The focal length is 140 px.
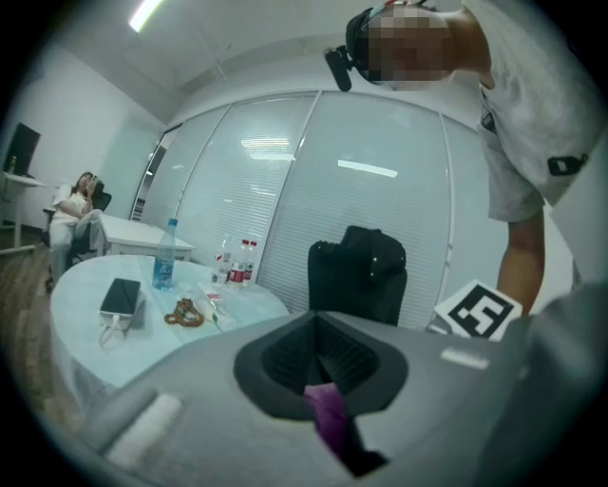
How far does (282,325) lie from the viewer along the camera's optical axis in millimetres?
83

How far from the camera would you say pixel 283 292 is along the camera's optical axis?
0.848m

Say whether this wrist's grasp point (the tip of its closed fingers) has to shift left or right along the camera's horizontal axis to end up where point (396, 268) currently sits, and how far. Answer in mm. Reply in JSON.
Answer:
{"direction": "right", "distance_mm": 408}

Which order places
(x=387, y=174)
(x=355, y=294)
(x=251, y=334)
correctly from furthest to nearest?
(x=387, y=174) > (x=355, y=294) > (x=251, y=334)

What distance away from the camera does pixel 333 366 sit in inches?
3.02

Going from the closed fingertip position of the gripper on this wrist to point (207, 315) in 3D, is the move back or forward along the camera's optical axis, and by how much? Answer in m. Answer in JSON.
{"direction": "forward", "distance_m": 0.204}

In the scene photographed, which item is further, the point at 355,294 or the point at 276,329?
the point at 355,294

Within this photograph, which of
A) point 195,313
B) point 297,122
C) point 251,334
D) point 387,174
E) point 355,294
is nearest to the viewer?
point 251,334

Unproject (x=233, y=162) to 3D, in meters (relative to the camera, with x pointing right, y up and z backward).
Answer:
(-0.653, 0.691, -1.066)

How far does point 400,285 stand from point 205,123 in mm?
2636

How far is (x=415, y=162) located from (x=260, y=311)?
1266mm

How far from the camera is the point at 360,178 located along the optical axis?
0.841 metres

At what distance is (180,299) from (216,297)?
14.4cm

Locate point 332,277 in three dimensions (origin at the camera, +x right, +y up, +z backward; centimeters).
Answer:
(10.1, -15.3, -59.4)

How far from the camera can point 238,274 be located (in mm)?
608

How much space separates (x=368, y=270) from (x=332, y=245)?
0.190 meters

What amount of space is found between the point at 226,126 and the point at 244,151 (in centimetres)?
61.5

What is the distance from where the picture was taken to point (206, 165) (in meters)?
1.139

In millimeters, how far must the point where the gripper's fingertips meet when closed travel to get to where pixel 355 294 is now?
554

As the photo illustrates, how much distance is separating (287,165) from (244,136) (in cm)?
63.5

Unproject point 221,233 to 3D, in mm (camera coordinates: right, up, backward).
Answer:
(-660, 61, -993)

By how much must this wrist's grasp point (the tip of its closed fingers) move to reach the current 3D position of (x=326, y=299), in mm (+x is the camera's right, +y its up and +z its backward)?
(68, -189, -463)

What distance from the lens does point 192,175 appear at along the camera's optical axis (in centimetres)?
117.1

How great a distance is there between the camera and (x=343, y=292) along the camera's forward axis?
58.6cm

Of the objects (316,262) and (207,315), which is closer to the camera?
(207,315)

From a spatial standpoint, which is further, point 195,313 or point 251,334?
point 195,313

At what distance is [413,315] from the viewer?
68.6 centimetres
